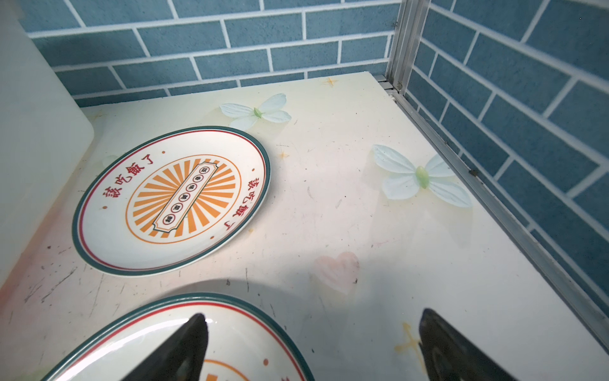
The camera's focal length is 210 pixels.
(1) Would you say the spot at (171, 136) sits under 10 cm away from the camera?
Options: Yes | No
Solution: No
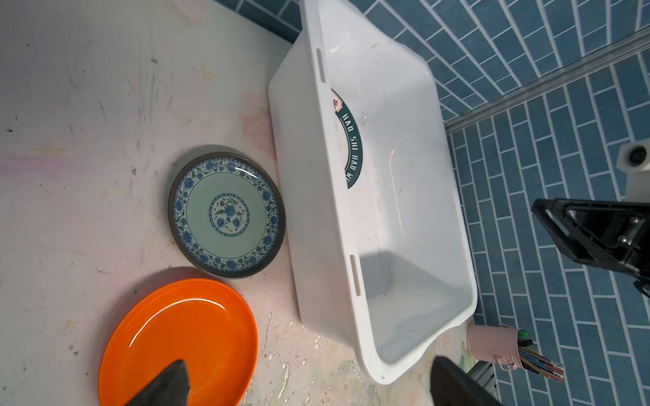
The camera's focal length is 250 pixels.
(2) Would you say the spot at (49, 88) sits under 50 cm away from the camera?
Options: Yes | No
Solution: Yes
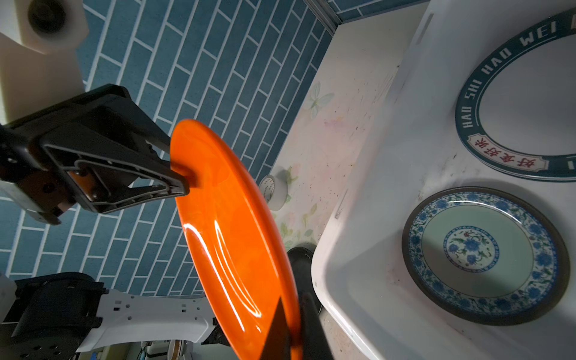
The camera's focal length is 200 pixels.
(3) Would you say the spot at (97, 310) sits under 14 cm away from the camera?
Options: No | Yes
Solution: No
